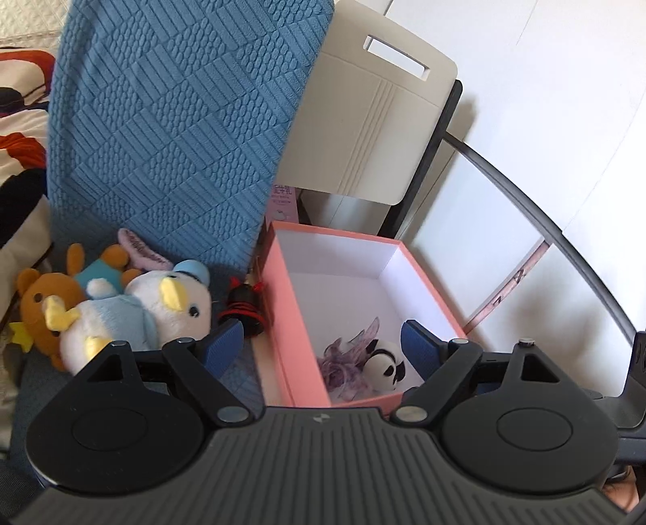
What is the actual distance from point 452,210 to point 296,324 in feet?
1.636

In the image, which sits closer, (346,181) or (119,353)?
(119,353)

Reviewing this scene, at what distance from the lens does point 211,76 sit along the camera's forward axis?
325 millimetres

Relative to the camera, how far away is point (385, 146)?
56.1 centimetres

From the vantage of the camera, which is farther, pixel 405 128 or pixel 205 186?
pixel 405 128

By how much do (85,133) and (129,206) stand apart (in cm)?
13.8

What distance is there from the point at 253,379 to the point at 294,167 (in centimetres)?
35.5

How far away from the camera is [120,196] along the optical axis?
38.2 cm

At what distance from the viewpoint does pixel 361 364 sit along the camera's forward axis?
466mm

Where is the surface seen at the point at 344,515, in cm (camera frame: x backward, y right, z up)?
(-3.5, 0.3, -4.1)

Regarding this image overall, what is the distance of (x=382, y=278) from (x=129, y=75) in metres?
0.636

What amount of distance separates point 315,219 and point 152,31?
3.781ft

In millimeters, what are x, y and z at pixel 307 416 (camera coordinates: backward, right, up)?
(-60, -4, -35)

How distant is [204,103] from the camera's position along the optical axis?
0.345 m

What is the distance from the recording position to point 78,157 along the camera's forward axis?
0.315 m

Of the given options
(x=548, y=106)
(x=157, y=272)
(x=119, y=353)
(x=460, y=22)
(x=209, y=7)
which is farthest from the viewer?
(x=460, y=22)

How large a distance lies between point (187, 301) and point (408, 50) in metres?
0.555

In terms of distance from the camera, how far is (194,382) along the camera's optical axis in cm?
7.2

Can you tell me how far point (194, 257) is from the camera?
49.1 cm

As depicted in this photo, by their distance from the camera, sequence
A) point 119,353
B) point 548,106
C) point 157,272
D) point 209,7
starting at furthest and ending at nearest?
point 548,106, point 157,272, point 209,7, point 119,353

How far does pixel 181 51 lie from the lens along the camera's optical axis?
29.1 centimetres

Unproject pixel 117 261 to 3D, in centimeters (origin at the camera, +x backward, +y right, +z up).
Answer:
(-40.5, -32.6, -0.7)

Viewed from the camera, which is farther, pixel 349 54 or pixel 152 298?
pixel 349 54
